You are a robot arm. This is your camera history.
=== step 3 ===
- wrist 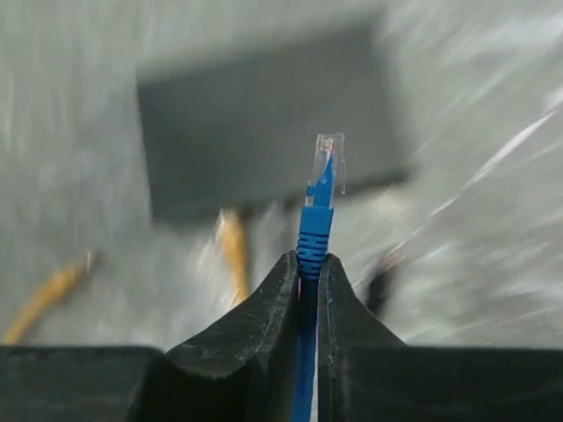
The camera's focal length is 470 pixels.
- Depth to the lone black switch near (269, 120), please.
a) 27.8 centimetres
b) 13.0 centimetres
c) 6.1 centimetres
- a
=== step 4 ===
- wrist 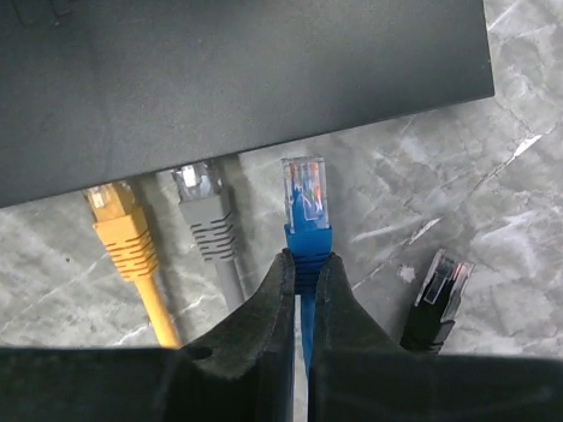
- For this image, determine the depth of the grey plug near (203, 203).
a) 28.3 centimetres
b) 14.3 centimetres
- b
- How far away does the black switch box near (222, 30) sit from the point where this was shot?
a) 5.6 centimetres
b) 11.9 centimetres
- b
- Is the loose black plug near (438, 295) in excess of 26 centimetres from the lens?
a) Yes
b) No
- b
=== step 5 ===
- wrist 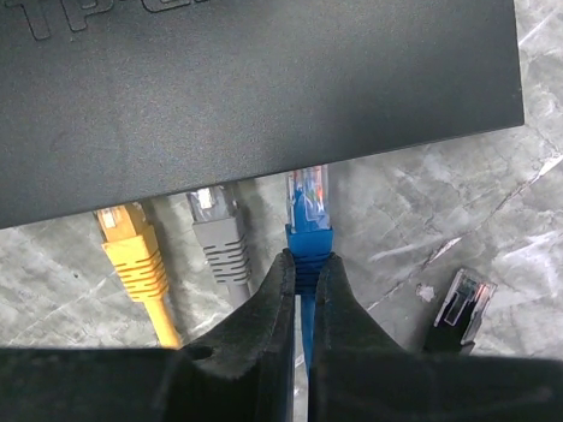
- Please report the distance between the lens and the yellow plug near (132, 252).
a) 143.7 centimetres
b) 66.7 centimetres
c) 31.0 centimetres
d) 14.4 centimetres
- d
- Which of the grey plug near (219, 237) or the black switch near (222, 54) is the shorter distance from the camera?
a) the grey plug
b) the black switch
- b
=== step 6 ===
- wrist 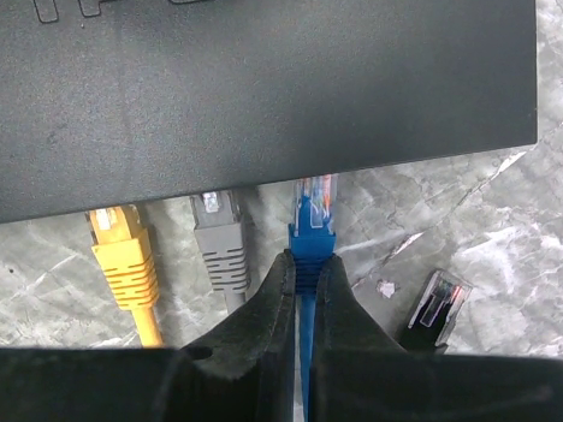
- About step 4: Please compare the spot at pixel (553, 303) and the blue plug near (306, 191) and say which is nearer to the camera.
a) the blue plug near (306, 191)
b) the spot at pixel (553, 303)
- a
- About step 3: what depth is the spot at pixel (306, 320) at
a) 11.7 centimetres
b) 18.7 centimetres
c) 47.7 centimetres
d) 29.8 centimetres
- a
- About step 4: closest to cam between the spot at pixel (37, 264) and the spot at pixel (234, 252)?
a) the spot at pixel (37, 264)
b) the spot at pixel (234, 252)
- b
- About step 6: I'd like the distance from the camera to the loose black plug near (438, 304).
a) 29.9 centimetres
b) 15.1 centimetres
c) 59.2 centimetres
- b
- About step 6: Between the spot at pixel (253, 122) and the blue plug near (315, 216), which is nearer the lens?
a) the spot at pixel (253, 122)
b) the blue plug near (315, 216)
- a
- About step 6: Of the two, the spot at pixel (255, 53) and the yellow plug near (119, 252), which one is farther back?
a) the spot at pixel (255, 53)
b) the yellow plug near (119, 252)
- b
